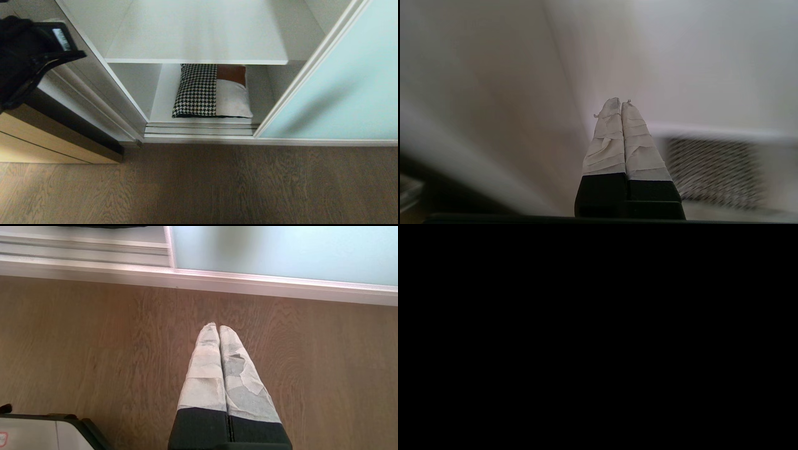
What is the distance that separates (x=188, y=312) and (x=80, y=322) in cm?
33.9

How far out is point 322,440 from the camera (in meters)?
0.625

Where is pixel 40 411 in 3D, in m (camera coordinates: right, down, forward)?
(-0.442, 0.206, 0.623)

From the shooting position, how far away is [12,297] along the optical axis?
72.6cm

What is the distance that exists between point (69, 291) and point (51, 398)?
13.36 inches

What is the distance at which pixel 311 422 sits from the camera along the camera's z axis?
639mm

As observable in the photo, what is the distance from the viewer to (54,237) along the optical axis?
0.719 m

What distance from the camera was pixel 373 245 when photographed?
0.537 meters

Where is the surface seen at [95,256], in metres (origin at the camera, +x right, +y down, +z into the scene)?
(-0.320, -0.251, 0.705)

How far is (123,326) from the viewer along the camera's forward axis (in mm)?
707

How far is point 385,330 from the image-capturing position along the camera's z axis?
0.729 meters

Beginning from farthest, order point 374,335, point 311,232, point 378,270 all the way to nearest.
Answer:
point 374,335, point 378,270, point 311,232

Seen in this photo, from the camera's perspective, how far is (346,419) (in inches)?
25.43

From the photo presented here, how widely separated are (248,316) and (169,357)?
0.278m

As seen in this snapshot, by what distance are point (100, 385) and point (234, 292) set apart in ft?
1.633

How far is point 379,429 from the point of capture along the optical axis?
0.642 meters

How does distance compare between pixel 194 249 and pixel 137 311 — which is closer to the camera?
pixel 194 249

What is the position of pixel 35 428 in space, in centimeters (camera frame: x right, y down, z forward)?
(-27.4, 15.1, 37.1)

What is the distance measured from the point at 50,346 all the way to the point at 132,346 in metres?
0.249

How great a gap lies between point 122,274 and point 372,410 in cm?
84.9

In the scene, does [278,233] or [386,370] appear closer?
[278,233]

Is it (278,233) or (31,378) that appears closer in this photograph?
(278,233)

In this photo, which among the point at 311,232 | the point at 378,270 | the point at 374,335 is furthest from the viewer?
the point at 374,335
